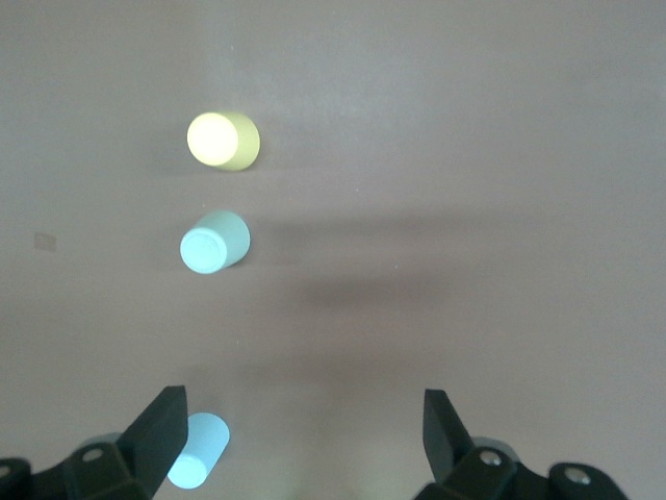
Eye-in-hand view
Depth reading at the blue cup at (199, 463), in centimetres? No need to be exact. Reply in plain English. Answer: About 52 cm from the camera.
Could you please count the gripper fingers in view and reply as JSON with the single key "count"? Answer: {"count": 2}
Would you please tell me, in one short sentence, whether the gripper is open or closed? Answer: The gripper is open.
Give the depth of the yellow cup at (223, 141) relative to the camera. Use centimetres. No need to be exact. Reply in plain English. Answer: Its depth is about 44 cm.
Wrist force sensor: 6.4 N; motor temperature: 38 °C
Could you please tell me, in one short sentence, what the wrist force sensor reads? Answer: The wrist force sensor reads 6.4 N.
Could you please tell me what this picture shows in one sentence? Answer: Three cup-like objects, one pale yellow, one teal and one light blue, are on a plain greyish surface, with two black gripper fingers at the bottom of the view.
